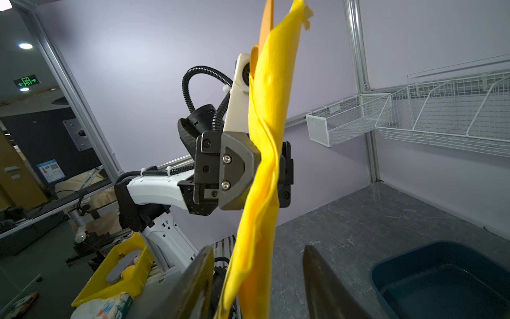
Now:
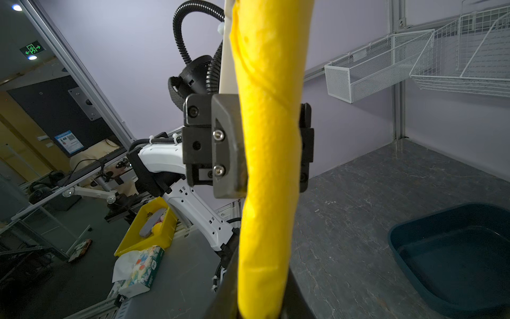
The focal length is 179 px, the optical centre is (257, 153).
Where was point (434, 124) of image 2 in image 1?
[402, 169]
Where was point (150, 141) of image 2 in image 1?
[141, 173]
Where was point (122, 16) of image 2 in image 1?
[131, 63]
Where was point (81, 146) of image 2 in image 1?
[63, 176]
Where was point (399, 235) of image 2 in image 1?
[380, 274]
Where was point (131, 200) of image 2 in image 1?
[101, 240]
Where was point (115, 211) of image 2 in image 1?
[80, 253]
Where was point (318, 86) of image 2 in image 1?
[301, 131]
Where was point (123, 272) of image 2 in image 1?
out of view
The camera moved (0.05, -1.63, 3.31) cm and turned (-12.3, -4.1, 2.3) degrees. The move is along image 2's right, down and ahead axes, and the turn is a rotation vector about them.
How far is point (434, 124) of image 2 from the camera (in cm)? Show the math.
Same point in image 1: (402, 169)
Lens distortion: small
Without the rotation = (402, 169) rotated by (12.3, 4.1, -2.3) degrees = (426, 124)
Disparity in x = 426 - 434 = -8 px, too small to triangulate
Depth by eye ≈ 64.8 cm
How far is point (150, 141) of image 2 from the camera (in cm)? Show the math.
Same point in image 1: (141, 173)
Lens distortion: small
Without the rotation = (141, 173) rotated by (12.3, 4.1, -2.3) degrees = (159, 139)
Disparity in x = 159 - 150 = 9 px, too small to triangulate
Depth by eye ≈ 38.1 cm
